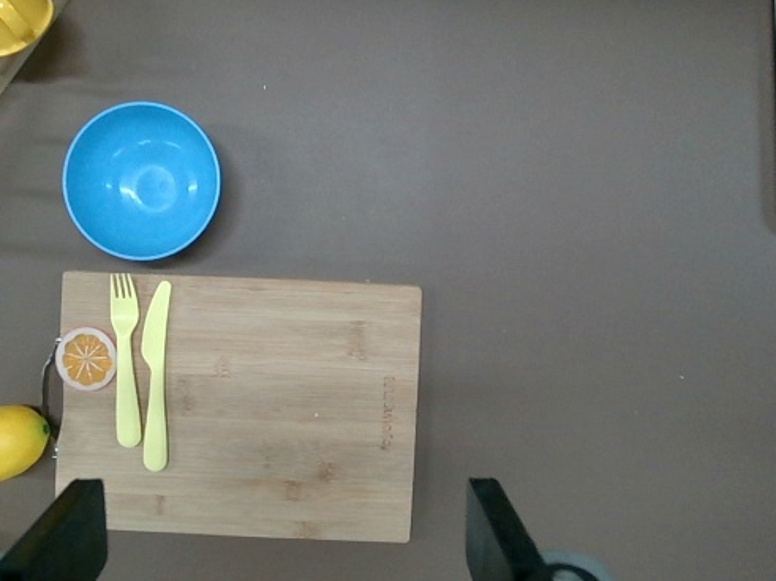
Depth estimate for the orange @ <87, 356>, please.
[a] 213 millimeters
[b] 132 millimeters
[c] 345 millimeters
[d] 557 millimeters
d
The orange @ <87, 356> from the cutting board @ <294, 373>, distance?
[a] 89 millimeters
[b] 130 millimeters
[c] 189 millimeters
[d] 61 millimeters
c
I need the width of the orange @ <87, 356>.
[a] 27 millimeters
[b] 55 millimeters
[c] 39 millimeters
b
